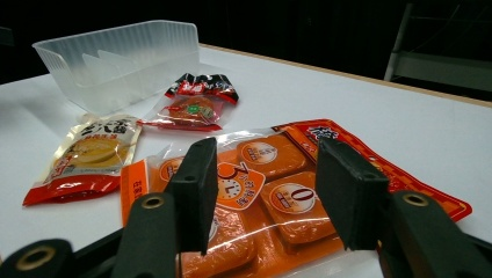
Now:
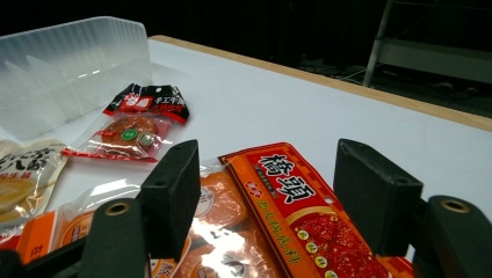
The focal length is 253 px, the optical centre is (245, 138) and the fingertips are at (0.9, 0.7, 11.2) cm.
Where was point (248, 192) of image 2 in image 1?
[305, 148]
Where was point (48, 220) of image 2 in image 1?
[140, 166]
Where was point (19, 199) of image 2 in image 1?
[112, 152]
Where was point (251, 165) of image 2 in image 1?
[301, 132]
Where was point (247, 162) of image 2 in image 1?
[298, 130]
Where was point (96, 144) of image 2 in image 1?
[164, 117]
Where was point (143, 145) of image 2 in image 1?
[205, 117]
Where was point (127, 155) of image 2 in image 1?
[193, 124]
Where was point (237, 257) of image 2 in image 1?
[306, 186]
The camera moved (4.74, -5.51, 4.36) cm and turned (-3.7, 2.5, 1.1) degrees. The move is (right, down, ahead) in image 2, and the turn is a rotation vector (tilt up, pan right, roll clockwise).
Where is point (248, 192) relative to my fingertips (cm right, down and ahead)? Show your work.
Same point in image 1: (305, 148)
Lens distortion: small
With the camera's turn undone = (305, 148) rotated by (3.7, -2.5, -1.1) degrees = (293, 131)
Disparity in y = 131 - 192 = -61 px
Pixels from centre = 131 - 138 = -7 px
Depth = (focal length * move down - pixels from centre * move ahead) / disparity = (253 * (-5.51) - (-7) * 4.36) / (-61) = (-1394.03 - (-30.52)) / (-61) = -1363.51 / (-61) = 22.4 cm
Right of the camera = (x - centre x) * depth / focal length = (248 - 245) * 22.4 / 253 = 0.3 cm
Down from the camera = (y - centre y) * depth / focal length = (192 - 138) * 22.4 / 253 = 4.8 cm
Offset = (right, down, depth) - fingertips = (0.3, 4.8, 22.4) - (0.9, 0.7, 11.2) = (-0.6, 4.1, 11.2) cm
Would closing now pinch that exact spot? no
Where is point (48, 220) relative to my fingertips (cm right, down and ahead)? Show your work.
Same point in image 1: (140, 166)
Lens distortion: small
With the camera's turn undone = (140, 166) rotated by (3.7, -2.5, -1.1) degrees = (128, 152)
Disparity in x = 128 - 48 = 80 px
Pixels from centre = 128 - 245 = -117 px
Depth = (focal length * move right - pixels from centre * move ahead) / disparity = (253 * 4.74 - (-117) * 4.36) / 80 = (1199.22 - (-510.12)) / 80 = 1709.34 / 80 = 21.4 cm
Right of the camera: about -16.9 cm
Down from the camera: about 7.0 cm
Offset = (right, down, depth) - fingertips = (-16.9, 7.0, 21.4) - (0.9, 0.7, 11.2) = (-17.8, 6.3, 10.2) cm
Would closing now pinch that exact spot? no
